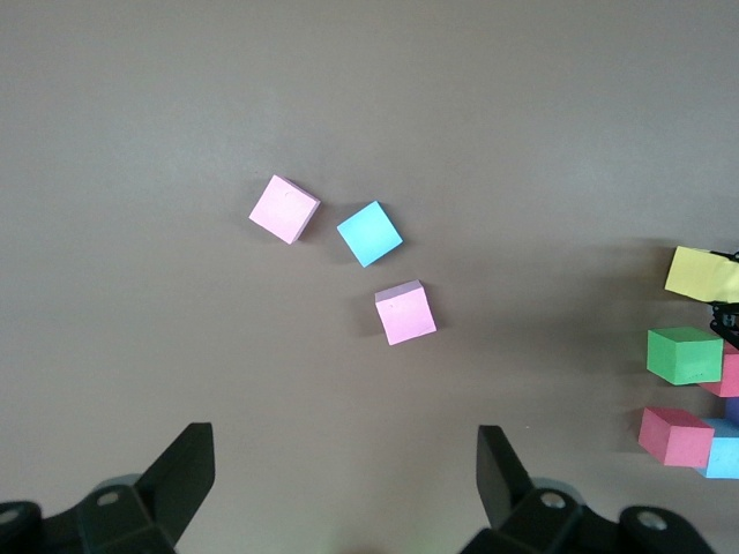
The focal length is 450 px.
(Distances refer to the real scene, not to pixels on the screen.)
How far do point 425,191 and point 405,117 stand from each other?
9.9 cm

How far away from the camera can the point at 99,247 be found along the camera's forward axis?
1.993 feet

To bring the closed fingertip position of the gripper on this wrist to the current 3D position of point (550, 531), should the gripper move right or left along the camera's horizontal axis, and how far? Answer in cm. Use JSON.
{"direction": "right", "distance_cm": 4.8}

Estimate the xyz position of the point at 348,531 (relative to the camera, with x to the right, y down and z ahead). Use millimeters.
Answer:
(-39, 387, 690)

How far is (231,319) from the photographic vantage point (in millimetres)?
628

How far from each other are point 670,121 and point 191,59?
0.630m

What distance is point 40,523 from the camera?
10.1 centimetres

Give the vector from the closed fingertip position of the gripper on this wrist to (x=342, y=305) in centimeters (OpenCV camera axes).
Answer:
(-3.3, -3.0, 46.2)

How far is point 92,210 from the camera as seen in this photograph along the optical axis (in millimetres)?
598

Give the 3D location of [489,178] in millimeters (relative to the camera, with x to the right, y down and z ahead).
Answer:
(155, -139, 597)

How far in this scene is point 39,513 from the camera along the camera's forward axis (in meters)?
0.104

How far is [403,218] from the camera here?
605mm

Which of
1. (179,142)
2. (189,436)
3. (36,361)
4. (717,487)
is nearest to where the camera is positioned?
(189,436)

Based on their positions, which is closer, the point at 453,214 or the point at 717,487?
the point at 453,214

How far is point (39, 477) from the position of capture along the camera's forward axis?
666mm

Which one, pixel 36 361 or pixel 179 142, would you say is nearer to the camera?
pixel 179 142

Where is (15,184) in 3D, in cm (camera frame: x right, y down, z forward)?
(-47.6, -13.0, 59.1)

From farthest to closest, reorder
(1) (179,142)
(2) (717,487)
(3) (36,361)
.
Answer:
(2) (717,487)
(3) (36,361)
(1) (179,142)

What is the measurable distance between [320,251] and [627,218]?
0.423 metres

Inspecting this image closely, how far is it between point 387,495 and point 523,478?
0.627m

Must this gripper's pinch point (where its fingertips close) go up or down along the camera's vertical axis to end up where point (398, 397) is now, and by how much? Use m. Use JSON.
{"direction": "down", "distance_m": 0.106}

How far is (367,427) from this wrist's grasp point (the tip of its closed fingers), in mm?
518

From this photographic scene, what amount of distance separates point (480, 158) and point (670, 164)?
25.7 centimetres

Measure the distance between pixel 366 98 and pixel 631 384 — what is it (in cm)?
55.4

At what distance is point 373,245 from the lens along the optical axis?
0.553m

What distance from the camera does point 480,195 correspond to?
601 millimetres

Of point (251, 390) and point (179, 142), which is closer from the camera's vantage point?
point (179, 142)
